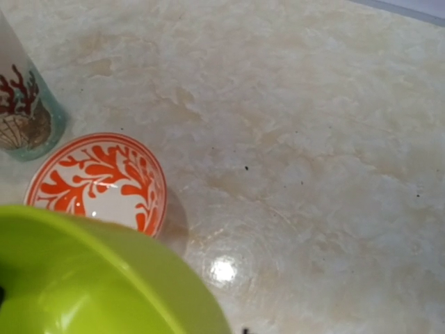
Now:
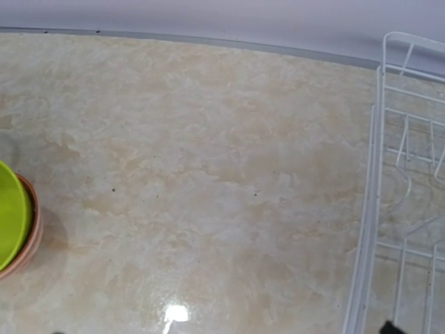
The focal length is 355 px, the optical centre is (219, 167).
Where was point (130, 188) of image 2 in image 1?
[268, 168]
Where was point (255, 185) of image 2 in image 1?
[417, 183]
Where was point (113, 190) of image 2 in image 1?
[246, 168]
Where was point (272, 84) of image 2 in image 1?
[429, 60]
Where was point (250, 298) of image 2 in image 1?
[408, 322]
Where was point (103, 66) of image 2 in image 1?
[224, 10]
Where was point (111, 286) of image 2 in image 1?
[243, 291]
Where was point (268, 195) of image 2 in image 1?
[431, 198]
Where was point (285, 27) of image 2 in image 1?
out of view
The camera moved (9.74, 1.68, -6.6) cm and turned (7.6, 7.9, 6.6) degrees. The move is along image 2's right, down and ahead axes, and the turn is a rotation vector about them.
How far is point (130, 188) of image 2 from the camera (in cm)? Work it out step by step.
Match in image 1: (268, 168)
Lens distortion: small
With the camera's turn undone = (268, 168) rotated by (-7.6, -7.9, -6.6) degrees = (221, 212)
Shift in x = 221 - 130 = 91 px
Pixels from centre = 221 - 219 = 2 px
Depth = (focal length · move right - pixels from centre · move ahead) / shift = (355 · 9.74 - 2 · (-6.6)) / 91 = (3457.7 - (-13.2)) / 91 = 3470.9 / 91 = 38.1 cm
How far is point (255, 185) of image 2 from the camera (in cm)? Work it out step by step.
Match in image 1: (417, 183)
Lens distortion: too large to triangulate
Estimated depth ≈ 36.9 cm
